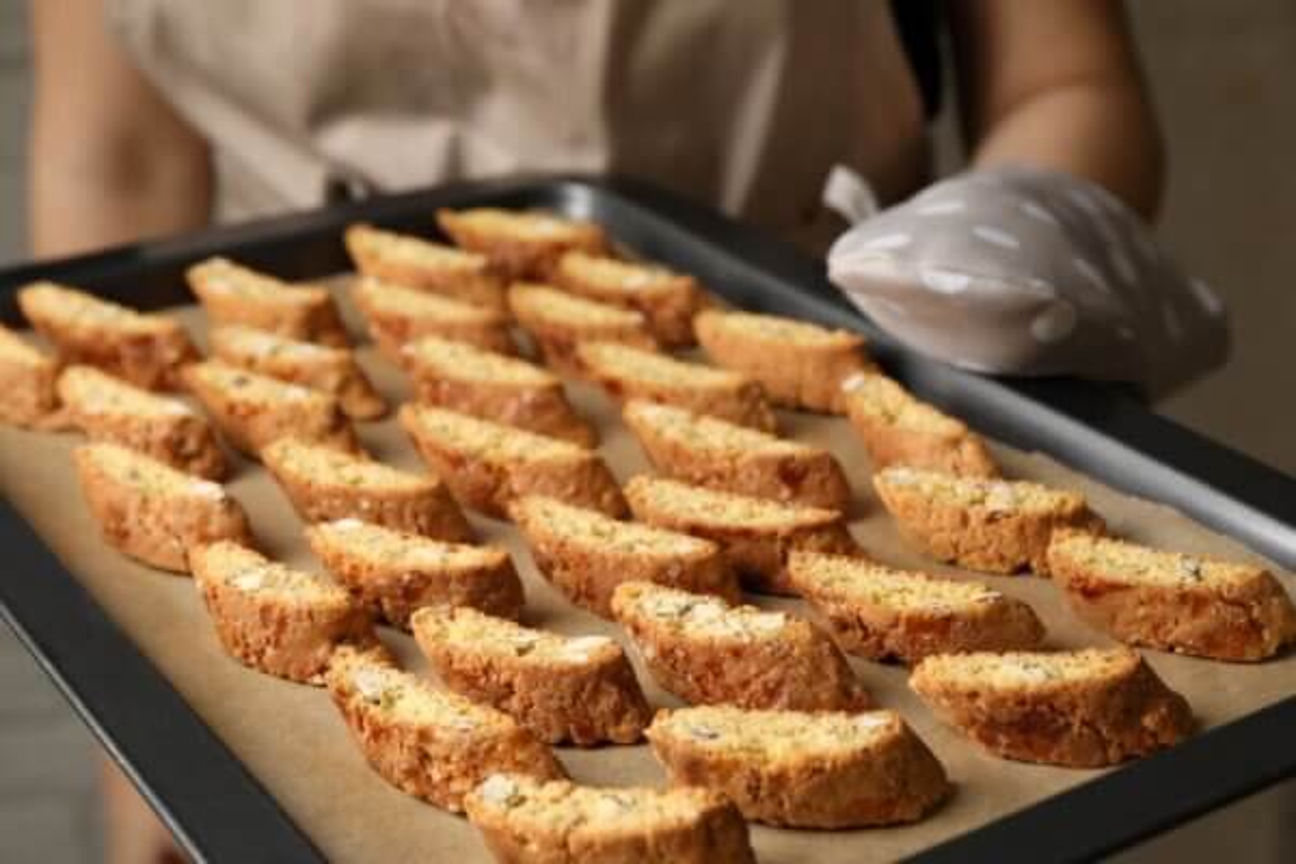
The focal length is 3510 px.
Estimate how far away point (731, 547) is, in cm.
100.4
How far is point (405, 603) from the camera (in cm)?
97.9
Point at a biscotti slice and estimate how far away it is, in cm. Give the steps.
Pixel: (802, 765)
Endpoints: (649, 739), (949, 785)
Span in pixels = √((949 − 649)² + (785 − 739)²) = 304 px
Physical span ≈ 7.5 cm
Distance = focal length × physical span ÷ span in pixels = 3510 × 7.5 ÷ 304 = 86.6 cm
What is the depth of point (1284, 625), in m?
0.946
